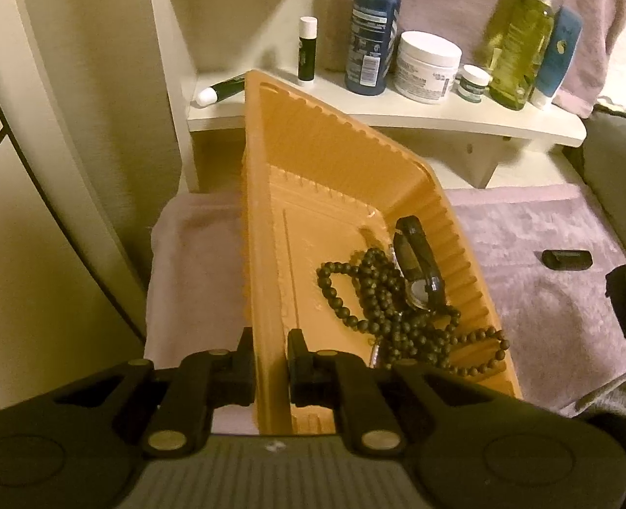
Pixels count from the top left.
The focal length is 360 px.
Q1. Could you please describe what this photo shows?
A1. A gripper is holding the edge of a tilted orange tray that contains dark beaded strands and a watch with a black strap. Behind it is a cream shelf with bottles, jars and small tubes. A pinkish cloth lies beneath, with a small black object on it to the right.

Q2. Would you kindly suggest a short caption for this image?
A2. Gripper holding a tray of beads and a watch

Q3. Answer this for the image: the black watch located at (419,263) closer to the camera than the orange tray located at (269,251)? Answer yes or no.
A3. No.

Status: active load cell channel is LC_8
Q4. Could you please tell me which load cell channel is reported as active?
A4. The active load cell channel is LC_8.

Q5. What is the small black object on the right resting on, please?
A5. A pinkish-mauve cloth

Q6. Checking: how far is point (62,189) from my camera right now?
A6. 38.1 cm.

